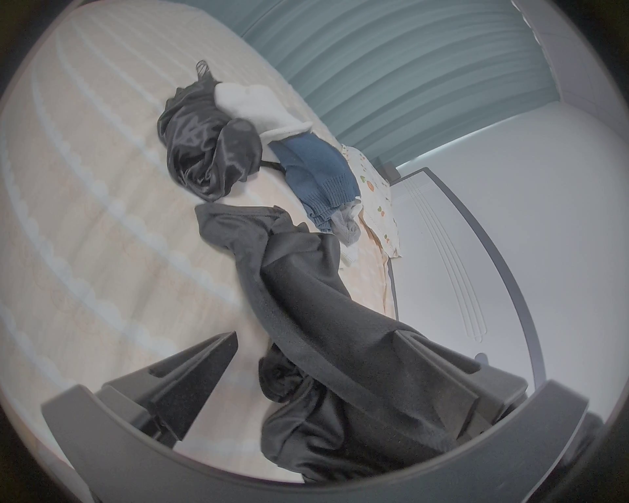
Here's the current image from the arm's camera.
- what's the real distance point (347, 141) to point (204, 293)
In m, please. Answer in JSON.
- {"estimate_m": 1.581}
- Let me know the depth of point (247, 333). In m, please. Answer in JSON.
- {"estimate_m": 0.173}
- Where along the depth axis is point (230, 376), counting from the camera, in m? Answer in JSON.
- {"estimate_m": 0.136}
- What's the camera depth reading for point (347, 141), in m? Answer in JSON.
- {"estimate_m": 1.310}
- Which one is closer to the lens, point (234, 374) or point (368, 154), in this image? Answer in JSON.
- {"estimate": "point (234, 374)"}
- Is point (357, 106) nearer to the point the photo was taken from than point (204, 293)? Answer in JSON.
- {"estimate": false}
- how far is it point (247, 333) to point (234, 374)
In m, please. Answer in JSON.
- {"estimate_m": 0.047}
